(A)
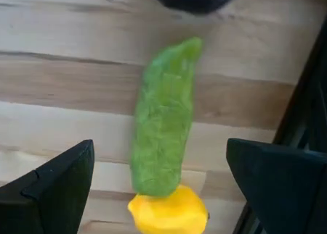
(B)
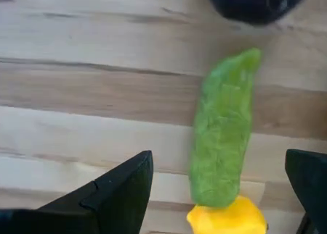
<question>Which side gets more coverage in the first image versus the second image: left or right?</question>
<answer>right</answer>
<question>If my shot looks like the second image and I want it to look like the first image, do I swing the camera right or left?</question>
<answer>right</answer>
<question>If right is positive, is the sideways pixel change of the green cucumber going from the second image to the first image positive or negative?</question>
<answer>negative</answer>
